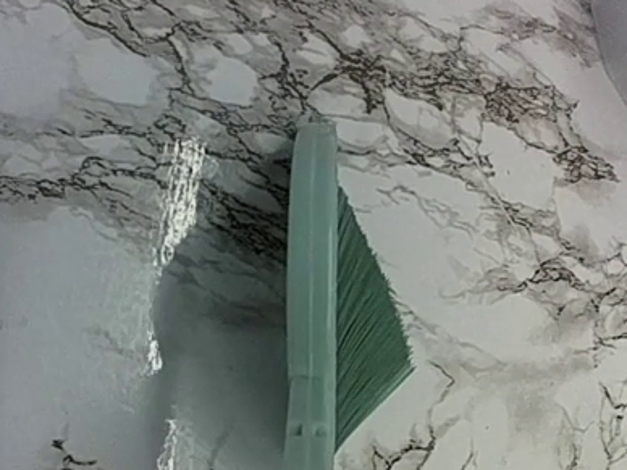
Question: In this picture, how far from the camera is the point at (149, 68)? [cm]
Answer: About 19.2 cm from the camera.

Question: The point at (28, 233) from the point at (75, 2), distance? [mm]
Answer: Estimated: 92 mm.

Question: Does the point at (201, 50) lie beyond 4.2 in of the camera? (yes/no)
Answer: Yes.

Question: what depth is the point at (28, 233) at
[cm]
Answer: 16.2 cm.

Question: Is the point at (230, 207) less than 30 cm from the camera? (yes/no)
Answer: Yes.

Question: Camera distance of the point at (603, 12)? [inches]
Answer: About 13.3 in.

